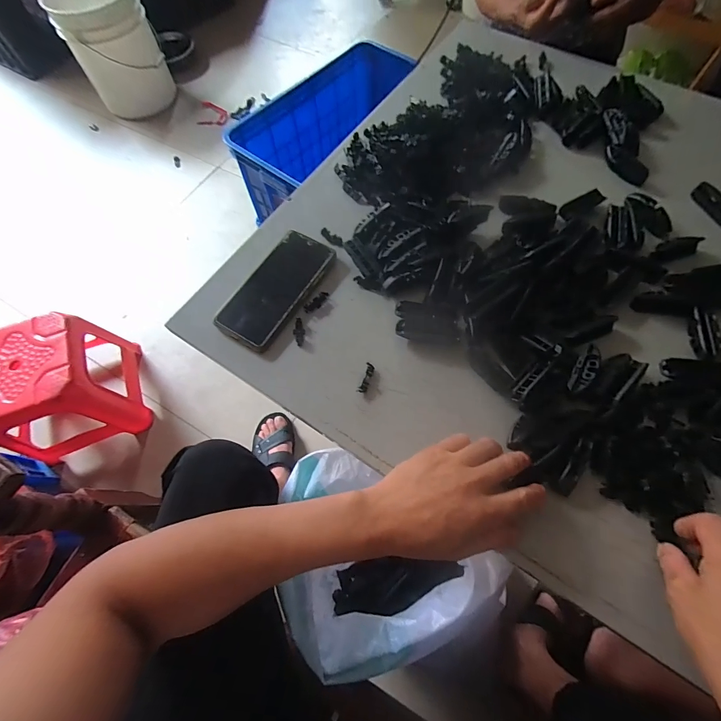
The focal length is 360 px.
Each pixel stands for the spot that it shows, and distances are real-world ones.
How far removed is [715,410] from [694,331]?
3.83 inches

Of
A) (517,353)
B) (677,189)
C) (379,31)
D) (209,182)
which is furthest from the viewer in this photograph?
(379,31)

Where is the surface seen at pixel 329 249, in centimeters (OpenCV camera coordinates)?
(-3.9, -14.2, 45.8)

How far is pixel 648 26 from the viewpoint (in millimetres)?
1160

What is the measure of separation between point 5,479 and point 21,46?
6.186 ft

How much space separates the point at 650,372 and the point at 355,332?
0.329 metres

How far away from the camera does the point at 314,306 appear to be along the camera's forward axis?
440 millimetres

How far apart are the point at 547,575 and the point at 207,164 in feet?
4.952

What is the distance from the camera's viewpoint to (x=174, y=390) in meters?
0.969

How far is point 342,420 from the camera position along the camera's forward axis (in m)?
0.388

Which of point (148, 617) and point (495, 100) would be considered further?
point (495, 100)

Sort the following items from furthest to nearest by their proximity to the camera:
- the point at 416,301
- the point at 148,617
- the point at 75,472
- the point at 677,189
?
1. the point at 75,472
2. the point at 677,189
3. the point at 416,301
4. the point at 148,617

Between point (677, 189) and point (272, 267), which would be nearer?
point (272, 267)

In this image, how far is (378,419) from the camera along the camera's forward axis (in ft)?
1.278

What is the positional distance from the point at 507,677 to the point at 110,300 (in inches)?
51.91

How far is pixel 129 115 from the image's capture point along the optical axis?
1400 mm

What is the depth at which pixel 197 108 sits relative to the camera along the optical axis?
141.5cm

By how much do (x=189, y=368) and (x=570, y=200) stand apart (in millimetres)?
941

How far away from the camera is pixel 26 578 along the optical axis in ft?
1.828

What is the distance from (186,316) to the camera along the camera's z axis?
0.434 meters

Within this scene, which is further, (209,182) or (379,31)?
(379,31)

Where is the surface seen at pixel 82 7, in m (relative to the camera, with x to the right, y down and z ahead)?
(-0.854, -1.082, 1.102)

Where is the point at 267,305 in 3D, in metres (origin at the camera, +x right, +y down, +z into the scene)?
(-0.113, -0.066, 0.434)
